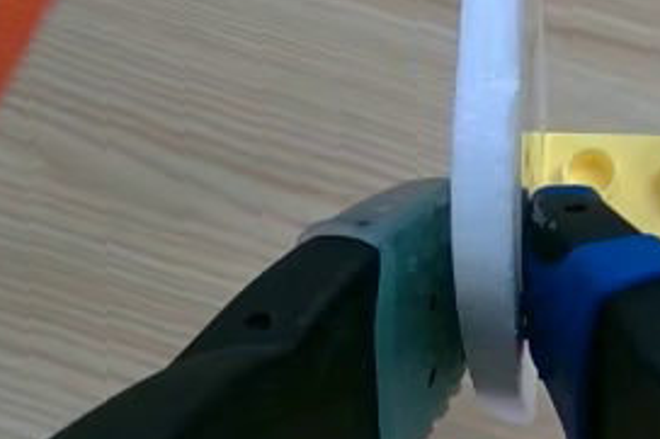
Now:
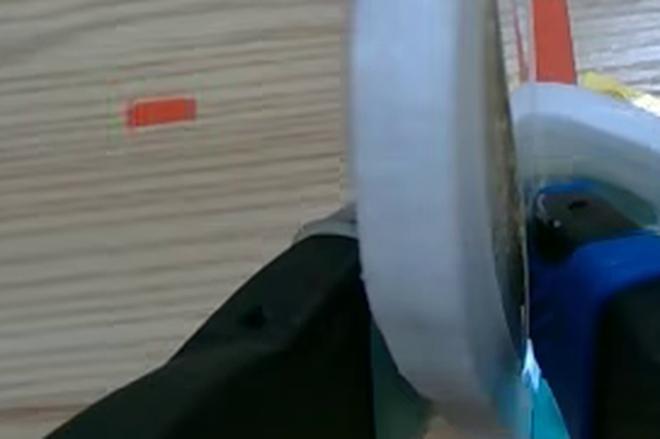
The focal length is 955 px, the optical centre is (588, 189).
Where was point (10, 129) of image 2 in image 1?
hidden
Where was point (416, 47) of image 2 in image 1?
moved
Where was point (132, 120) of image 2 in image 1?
hidden
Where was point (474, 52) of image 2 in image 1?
moved
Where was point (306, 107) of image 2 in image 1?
out of view
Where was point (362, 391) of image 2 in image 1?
on the gripper
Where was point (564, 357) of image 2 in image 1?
on the gripper
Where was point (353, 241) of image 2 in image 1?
on the gripper
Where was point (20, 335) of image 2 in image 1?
out of view
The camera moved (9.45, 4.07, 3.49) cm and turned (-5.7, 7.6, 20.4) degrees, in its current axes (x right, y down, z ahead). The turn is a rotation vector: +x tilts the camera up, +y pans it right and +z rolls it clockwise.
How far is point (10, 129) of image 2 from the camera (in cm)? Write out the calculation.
In image 1: hidden, so can't triangulate
Depth by eye: about 22.5 cm
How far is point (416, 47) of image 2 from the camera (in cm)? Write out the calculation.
In image 1: it moved, so can't triangulate
Depth by eye: about 7.5 cm
